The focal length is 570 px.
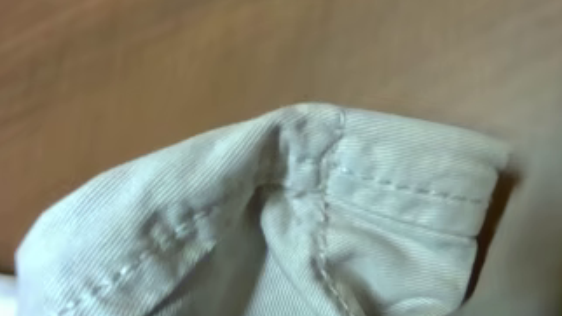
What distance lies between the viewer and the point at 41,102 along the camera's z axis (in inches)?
5.83

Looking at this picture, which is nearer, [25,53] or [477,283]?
[477,283]

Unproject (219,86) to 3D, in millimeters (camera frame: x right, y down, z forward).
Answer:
(-13, -15, 125)

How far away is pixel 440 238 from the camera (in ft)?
0.301

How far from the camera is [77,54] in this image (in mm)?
145

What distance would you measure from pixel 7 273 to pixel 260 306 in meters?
0.066

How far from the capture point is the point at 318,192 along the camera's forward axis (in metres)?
0.102

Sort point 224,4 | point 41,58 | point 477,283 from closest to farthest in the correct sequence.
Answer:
point 477,283
point 224,4
point 41,58

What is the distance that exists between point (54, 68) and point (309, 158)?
78mm

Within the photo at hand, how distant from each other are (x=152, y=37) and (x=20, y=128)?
0.042 meters

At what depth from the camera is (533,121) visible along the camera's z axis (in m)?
0.093

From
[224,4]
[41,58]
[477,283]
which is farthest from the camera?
[41,58]

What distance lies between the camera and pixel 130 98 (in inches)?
5.33

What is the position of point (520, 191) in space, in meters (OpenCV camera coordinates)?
(0.041, 0.006, 0.092)

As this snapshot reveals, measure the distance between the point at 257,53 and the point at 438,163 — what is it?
0.159ft

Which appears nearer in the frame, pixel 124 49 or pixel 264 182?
pixel 264 182

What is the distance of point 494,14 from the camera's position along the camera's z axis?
0.100 metres

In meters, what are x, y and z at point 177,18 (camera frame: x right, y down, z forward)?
(-0.023, -0.032, 0.134)

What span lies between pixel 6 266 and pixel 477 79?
0.112m

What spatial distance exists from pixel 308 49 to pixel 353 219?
38mm

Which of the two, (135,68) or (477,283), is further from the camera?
(135,68)

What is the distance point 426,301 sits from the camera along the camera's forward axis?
0.092 m

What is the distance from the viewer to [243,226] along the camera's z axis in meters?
0.107
